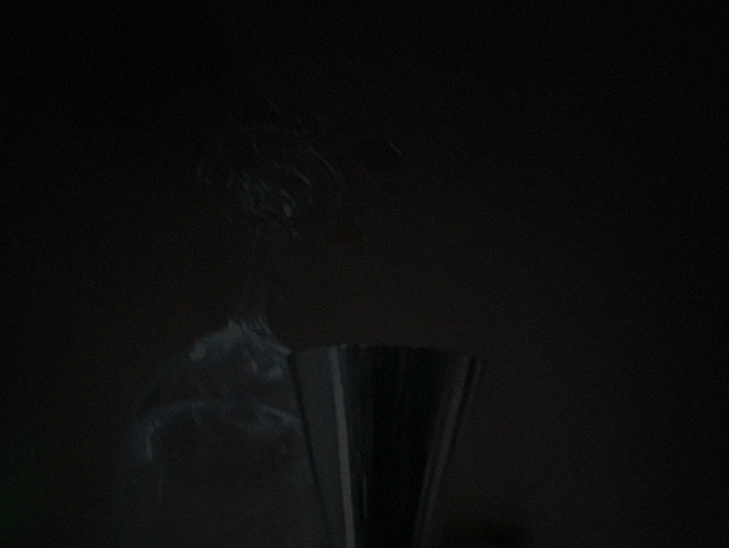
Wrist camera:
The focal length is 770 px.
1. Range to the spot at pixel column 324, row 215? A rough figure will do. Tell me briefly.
It's roughly 0.39 metres from the lens.
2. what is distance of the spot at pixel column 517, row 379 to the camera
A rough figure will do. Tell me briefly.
The camera is 0.50 metres from the spot at pixel column 517, row 379.
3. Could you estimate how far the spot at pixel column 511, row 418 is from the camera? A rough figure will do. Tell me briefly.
0.54 metres, roughly.
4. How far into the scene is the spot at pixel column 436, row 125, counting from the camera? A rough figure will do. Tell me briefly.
It's 0.34 metres away.
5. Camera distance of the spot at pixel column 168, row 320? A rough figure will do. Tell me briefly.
Estimated at 0.46 metres.
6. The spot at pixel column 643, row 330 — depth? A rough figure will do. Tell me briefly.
Its depth is about 0.45 metres.
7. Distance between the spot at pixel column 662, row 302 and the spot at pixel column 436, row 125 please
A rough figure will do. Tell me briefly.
About 0.19 metres, straight-line.
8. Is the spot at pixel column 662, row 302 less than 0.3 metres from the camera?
no
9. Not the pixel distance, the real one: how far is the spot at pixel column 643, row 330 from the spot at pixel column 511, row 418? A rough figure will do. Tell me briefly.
I'd say 0.13 metres.
